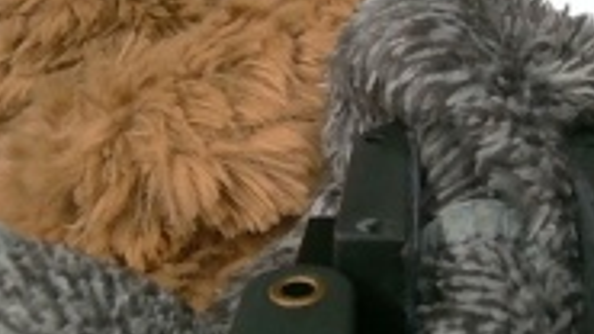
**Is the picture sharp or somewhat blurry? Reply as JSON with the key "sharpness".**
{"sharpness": "somewhat blurry"}

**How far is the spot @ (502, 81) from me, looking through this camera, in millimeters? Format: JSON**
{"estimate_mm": 100}

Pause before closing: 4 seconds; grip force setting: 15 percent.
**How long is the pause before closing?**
4 seconds

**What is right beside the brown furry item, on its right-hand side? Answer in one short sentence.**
Grey furry material and a black gripper part are right beside it.

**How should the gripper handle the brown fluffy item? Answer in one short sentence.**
Close gently on a thick fold of it, and avoid tugging hard on the long fibres.

